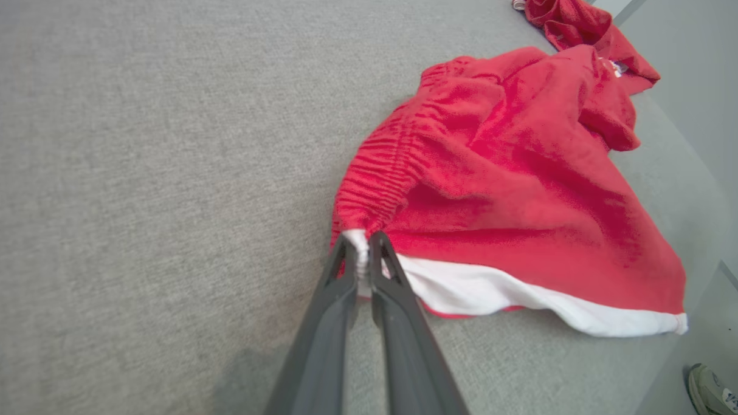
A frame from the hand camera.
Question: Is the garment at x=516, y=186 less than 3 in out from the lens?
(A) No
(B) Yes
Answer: (A)

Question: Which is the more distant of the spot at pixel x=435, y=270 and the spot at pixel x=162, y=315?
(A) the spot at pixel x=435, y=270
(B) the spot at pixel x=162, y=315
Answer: (A)

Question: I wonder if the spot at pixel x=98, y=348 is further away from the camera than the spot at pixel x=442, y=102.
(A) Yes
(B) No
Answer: (B)

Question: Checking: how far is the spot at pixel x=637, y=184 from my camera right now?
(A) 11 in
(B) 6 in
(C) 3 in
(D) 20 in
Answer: (A)

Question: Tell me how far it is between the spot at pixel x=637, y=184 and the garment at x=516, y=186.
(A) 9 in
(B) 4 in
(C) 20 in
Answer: (A)

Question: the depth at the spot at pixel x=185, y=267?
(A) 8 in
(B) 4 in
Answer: (B)

